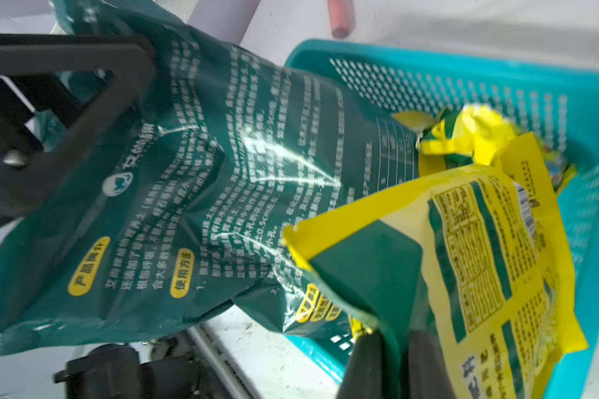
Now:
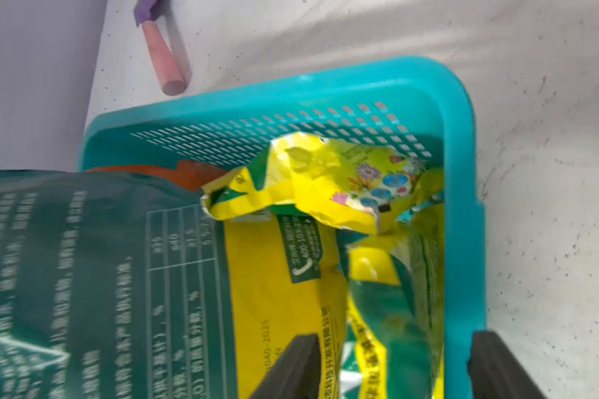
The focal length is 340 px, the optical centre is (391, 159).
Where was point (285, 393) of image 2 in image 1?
on the gripper
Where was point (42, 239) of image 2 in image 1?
[329, 111]
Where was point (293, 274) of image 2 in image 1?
hidden
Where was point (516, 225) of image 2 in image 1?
out of view
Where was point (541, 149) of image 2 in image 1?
out of view
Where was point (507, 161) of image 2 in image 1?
out of view
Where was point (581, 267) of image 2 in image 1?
out of view
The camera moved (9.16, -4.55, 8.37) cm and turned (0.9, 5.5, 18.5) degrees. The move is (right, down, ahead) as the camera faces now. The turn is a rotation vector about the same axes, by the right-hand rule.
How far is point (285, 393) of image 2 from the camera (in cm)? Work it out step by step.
Match in image 1: it moves with the camera, so can't triangulate
Estimated depth ~ 7.0 cm
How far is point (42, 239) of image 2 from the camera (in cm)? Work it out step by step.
Match in image 1: (329, 111)
Lens distortion: small
With the camera's turn undone = (329, 111) rotated by (-0.9, -5.5, -18.5) degrees = (284, 143)
Shift in x = 284 - 42 = 242 px
Pixels from centre = 284 - 391 = -107 px
Depth = (focal length * move right - pixels from centre * move ahead) / shift = (340 * 9.16 - (-107) * 8.37) / 242 = (3114.4 - (-895.59)) / 242 = 4009.99 / 242 = 16.6 cm
